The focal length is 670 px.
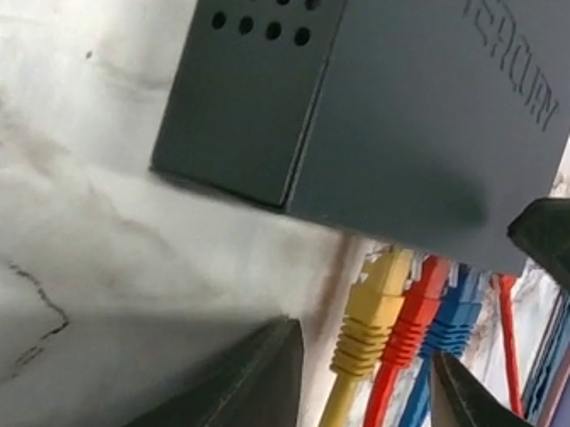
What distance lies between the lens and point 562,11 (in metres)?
0.17

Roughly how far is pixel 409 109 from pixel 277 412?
0.06 meters

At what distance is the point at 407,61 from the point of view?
11.0cm

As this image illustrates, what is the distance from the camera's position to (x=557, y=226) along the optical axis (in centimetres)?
16.7

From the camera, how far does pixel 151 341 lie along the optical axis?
4.57 inches

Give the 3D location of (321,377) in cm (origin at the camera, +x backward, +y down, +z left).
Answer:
(-17.3, 4.3, -1.0)

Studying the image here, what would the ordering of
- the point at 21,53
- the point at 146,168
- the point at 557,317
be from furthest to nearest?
the point at 557,317 > the point at 146,168 > the point at 21,53

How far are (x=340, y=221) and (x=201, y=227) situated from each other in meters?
0.03

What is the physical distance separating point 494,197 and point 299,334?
0.07 meters

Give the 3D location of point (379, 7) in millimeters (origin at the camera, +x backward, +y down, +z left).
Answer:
(-98, -30, -14)

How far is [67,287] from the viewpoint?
0.325 ft

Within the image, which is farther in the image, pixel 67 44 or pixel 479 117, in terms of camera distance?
pixel 479 117

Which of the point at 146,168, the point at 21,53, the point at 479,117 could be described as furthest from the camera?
the point at 479,117

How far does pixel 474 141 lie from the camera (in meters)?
0.15

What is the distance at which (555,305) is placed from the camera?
449 mm

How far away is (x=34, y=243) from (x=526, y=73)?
0.12m

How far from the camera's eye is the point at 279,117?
94 millimetres

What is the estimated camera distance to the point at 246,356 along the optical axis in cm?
12.5

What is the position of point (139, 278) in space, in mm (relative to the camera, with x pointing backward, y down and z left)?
(-110, 11, 23)

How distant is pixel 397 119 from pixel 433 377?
0.05 metres

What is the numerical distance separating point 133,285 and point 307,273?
0.05 metres

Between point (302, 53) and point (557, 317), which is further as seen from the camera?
point (557, 317)
